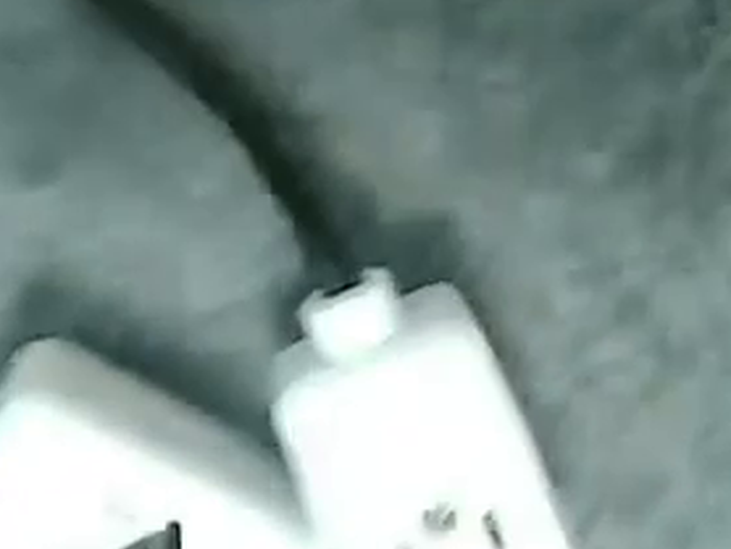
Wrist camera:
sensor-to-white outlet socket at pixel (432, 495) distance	15.4 centimetres
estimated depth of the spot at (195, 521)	15.9 centimetres
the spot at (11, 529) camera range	15.8 centimetres
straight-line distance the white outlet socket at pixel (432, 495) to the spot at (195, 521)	3.3 centimetres
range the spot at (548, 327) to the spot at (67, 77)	7.5 centimetres
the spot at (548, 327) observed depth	17.0 centimetres
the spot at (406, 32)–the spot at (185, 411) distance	6.1 centimetres
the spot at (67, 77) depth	15.7 centimetres
